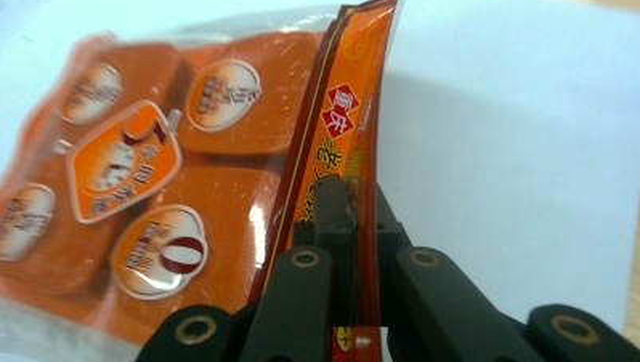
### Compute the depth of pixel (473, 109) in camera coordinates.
18.0 cm

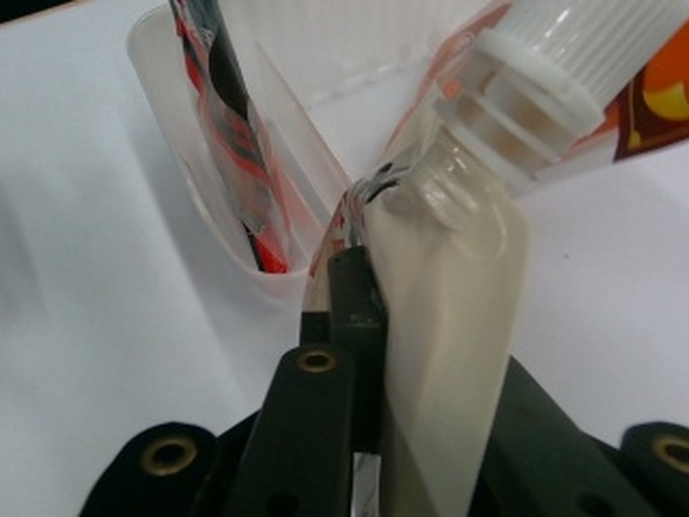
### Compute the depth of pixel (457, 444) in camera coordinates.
6.3 cm

